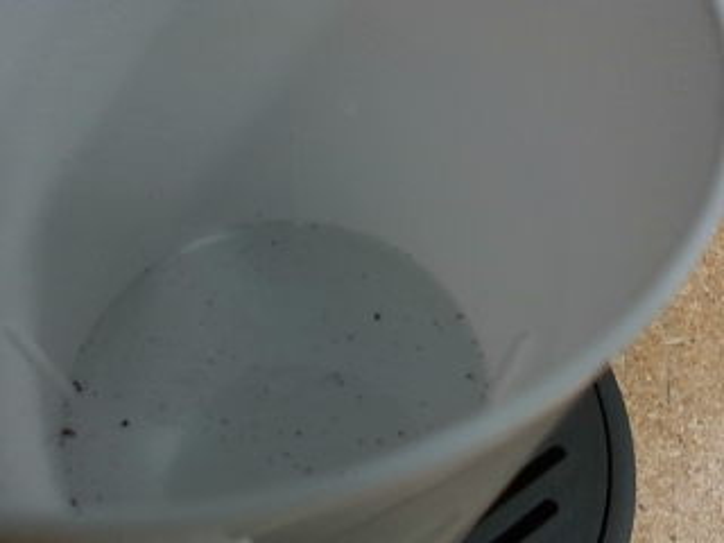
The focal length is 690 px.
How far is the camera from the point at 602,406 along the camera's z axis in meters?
0.14

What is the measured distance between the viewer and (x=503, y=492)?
0.406 ft

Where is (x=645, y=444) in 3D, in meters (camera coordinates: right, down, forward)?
(0.064, 0.041, 0.165)

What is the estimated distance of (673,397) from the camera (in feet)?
0.57

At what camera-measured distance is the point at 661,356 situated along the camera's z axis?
0.18 metres

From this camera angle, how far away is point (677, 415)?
0.17 metres

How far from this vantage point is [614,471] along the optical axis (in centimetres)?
12.8

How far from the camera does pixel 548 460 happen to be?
12.8 centimetres

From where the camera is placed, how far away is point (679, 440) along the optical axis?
166mm

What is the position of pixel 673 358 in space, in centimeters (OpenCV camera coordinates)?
(7.7, 2.3, 18.0)

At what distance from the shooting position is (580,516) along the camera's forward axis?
0.12 meters

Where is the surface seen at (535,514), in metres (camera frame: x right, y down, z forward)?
(0.028, 0.043, 0.122)
